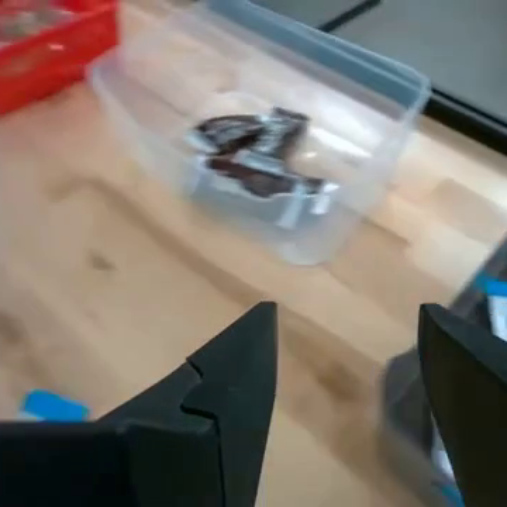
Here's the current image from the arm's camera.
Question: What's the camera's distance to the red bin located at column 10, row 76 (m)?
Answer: 0.368

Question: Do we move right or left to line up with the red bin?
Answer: left

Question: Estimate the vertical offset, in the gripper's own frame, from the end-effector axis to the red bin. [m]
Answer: up 0.058

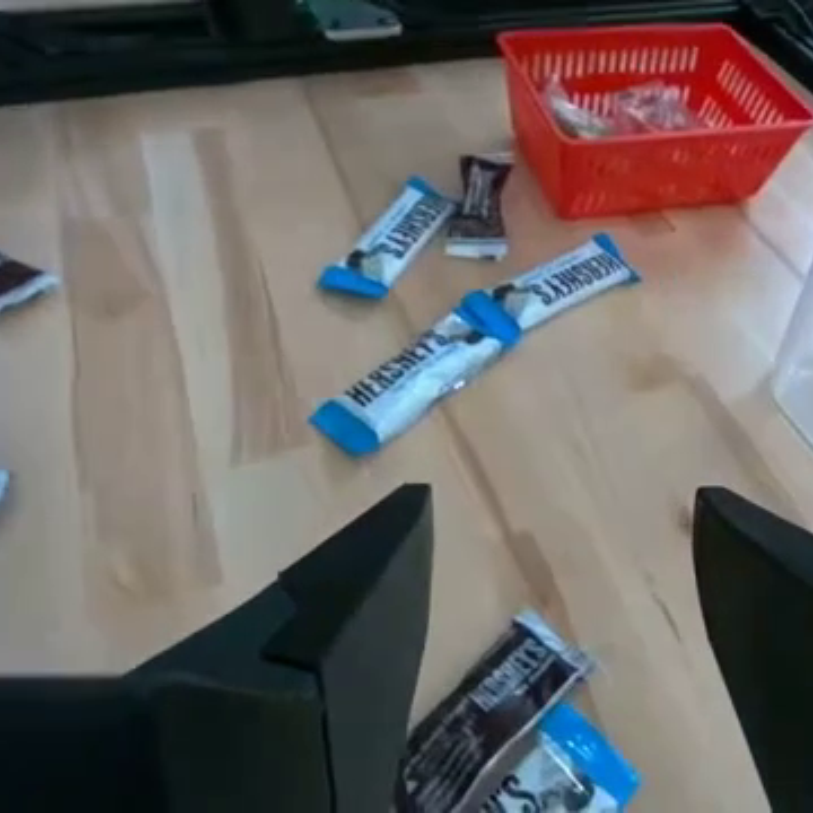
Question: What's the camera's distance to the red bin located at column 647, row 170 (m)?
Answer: 0.385

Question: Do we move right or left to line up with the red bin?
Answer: right

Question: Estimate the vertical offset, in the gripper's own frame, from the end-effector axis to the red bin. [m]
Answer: up 0.034

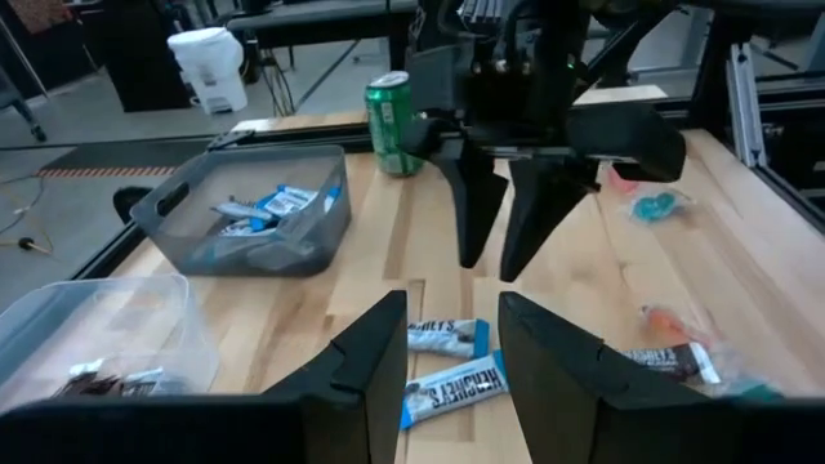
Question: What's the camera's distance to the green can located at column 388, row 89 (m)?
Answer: 0.488

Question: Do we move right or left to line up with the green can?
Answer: left

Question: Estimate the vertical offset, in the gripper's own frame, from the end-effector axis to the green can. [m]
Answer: up 0.050

